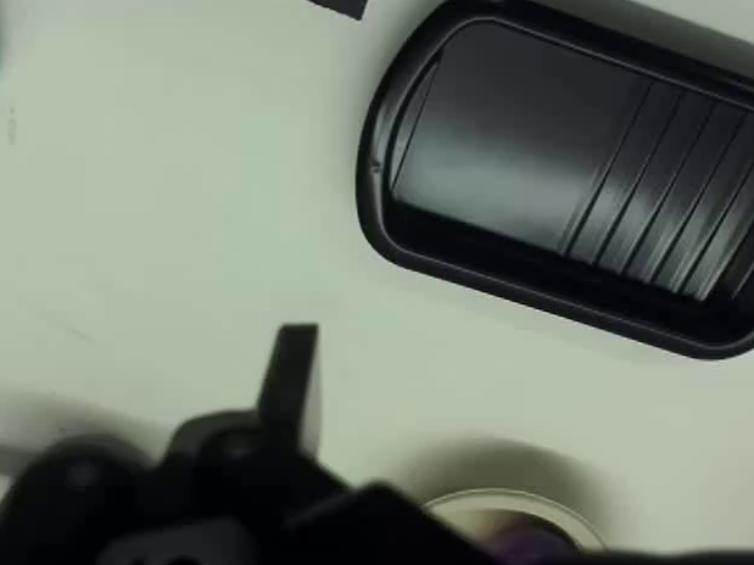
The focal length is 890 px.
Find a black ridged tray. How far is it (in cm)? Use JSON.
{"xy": [616, 168], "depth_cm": 47.8}
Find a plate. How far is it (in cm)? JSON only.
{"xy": [469, 507], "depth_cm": 56.9}
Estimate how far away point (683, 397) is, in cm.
54.9
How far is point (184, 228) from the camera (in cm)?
52.0
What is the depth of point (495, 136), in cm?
47.5
